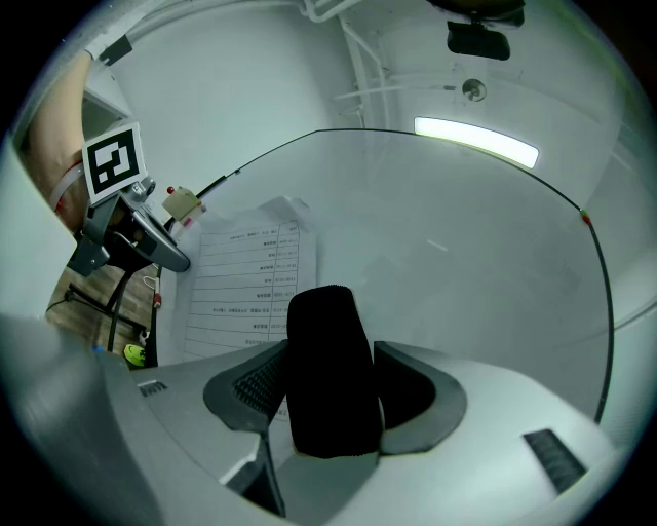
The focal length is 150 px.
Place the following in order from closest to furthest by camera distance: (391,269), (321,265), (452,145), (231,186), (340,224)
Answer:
1. (391,269)
2. (321,265)
3. (340,224)
4. (452,145)
5. (231,186)

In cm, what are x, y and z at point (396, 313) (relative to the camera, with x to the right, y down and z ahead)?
(5.5, 4.1, 11.9)

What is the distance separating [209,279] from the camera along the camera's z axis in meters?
0.183

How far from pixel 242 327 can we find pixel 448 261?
22.0cm

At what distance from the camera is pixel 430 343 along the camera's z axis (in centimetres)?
9.9

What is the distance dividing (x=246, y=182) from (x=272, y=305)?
468mm

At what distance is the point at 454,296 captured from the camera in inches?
4.50

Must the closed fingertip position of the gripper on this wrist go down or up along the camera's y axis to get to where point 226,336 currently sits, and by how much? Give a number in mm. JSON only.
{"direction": "down", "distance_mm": 24}

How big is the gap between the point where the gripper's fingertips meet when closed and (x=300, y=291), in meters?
0.056

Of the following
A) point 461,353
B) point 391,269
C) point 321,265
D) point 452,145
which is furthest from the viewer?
point 452,145

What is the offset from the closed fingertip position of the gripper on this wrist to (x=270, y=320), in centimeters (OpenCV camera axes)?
(-5.1, 0.1, 3.4)

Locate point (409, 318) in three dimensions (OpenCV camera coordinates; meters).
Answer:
(0.065, 0.045, 0.115)

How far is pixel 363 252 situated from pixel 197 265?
0.238 m

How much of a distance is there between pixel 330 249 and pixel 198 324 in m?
0.192

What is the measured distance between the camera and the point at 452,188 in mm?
200

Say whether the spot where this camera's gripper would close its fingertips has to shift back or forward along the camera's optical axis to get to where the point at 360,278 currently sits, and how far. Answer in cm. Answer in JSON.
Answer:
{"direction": "forward", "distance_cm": 3.9}

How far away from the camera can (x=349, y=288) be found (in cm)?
14.2

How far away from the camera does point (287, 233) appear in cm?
20.2

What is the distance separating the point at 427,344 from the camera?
0.100 metres

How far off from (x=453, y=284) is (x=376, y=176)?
0.231 m

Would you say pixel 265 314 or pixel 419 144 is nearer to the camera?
pixel 265 314

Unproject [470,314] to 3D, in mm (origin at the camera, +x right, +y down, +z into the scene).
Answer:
(120, 43, 101)

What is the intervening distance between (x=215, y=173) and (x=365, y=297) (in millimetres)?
869

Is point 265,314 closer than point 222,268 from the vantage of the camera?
Yes

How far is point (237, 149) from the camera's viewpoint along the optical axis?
593 mm

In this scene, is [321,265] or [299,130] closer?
[321,265]

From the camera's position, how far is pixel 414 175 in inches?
9.48
